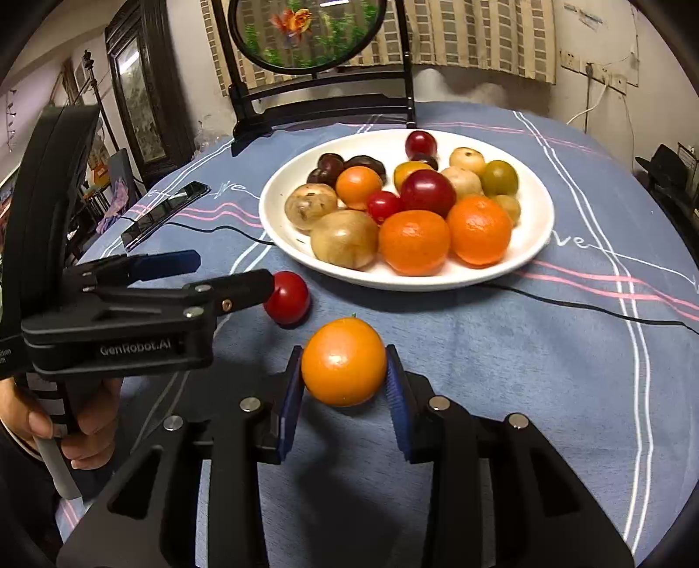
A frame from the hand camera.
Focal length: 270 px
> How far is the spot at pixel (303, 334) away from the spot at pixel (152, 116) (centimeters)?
About 169.6 centimeters, straight-line.
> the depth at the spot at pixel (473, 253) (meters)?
Estimated at 0.151 meters.
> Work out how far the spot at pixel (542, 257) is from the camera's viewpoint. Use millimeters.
Looks like 162 millimeters.
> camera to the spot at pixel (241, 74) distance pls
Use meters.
It's roughly 0.864 meters from the lens.
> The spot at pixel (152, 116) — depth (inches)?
Depth: 39.5 inches.
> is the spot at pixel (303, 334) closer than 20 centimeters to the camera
yes
